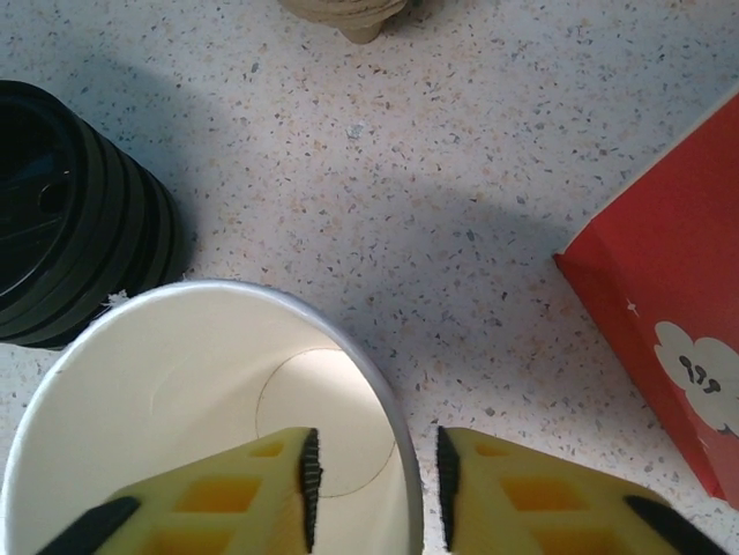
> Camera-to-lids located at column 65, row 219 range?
145 millimeters.
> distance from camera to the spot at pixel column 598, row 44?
201 millimeters.
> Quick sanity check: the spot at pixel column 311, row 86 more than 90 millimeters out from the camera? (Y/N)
Y.
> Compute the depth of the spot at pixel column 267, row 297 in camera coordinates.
90 millimeters.
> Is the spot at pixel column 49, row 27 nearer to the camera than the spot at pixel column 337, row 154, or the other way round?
The spot at pixel column 337, row 154.
